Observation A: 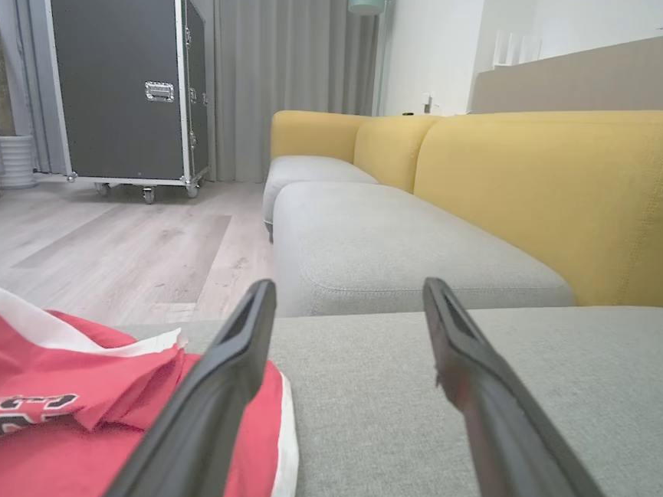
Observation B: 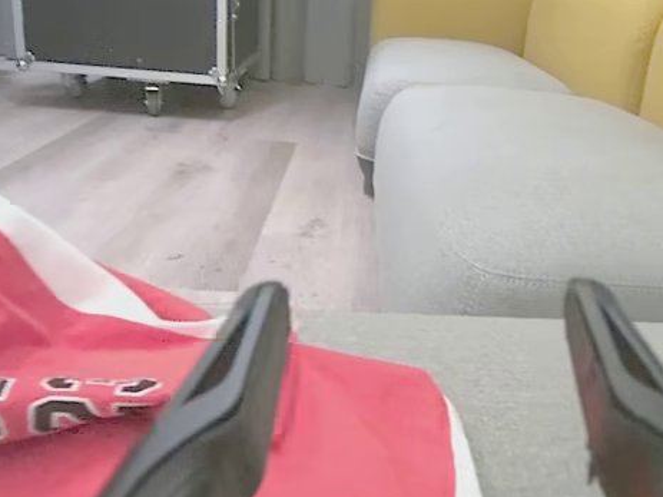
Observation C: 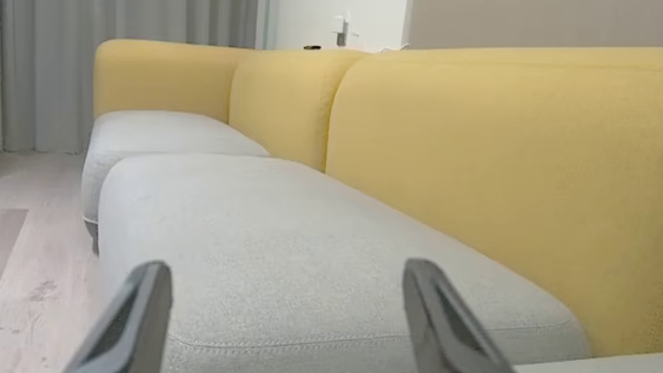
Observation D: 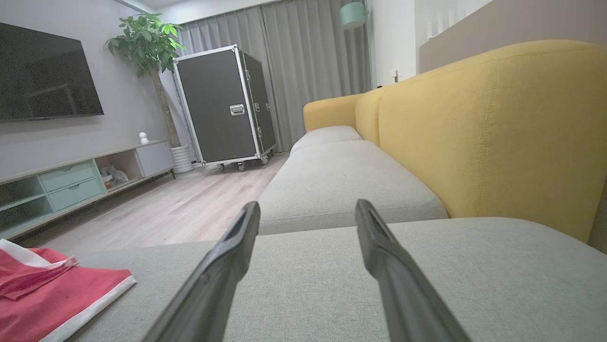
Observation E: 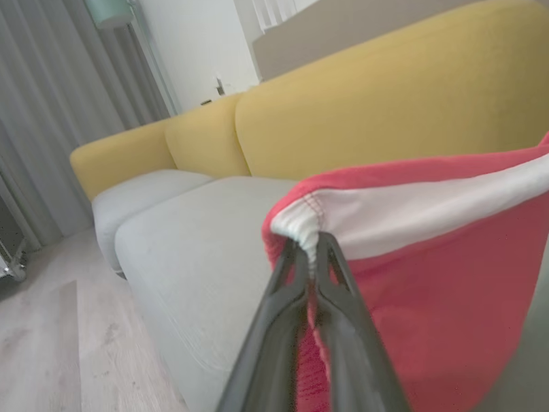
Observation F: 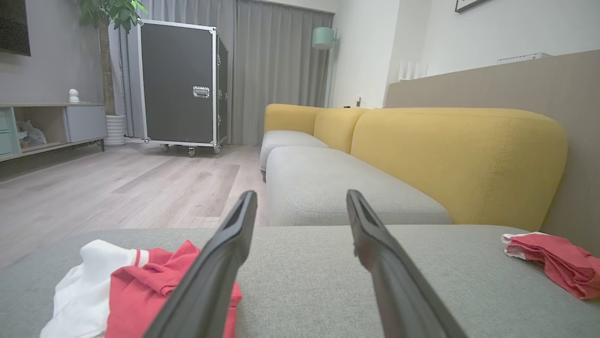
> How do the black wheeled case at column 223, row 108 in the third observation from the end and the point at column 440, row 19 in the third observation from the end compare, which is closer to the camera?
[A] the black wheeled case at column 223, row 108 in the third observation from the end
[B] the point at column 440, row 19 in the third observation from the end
[B]
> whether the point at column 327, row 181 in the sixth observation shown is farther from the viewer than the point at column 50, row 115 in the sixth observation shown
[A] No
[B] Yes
[A]
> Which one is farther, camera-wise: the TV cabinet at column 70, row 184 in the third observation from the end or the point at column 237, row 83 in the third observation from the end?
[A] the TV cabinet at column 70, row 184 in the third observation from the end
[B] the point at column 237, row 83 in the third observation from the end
[B]
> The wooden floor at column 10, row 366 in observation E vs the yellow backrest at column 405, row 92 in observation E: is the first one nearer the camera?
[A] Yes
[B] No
[B]
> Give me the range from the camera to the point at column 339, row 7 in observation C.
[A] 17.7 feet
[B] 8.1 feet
[B]
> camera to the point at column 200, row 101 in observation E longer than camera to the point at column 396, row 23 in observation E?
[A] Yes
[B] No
[A]
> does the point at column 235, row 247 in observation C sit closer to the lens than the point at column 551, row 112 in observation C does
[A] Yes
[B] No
[A]
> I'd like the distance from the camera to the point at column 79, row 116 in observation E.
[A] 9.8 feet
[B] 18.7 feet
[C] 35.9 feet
[A]
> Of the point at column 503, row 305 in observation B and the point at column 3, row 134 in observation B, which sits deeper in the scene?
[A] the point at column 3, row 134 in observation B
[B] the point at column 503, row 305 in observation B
[A]
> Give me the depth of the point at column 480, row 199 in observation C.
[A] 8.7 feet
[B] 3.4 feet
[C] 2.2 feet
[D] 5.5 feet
[B]
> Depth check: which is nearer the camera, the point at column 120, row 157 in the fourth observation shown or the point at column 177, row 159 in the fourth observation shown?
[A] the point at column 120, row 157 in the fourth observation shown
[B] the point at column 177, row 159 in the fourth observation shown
[A]
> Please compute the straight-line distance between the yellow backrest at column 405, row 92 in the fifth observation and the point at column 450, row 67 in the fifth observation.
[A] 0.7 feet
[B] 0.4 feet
[B]
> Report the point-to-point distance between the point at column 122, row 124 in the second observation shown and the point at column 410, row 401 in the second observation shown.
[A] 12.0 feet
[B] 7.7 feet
[B]
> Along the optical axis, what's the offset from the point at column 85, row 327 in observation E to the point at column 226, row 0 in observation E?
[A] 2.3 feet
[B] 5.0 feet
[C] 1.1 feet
[C]
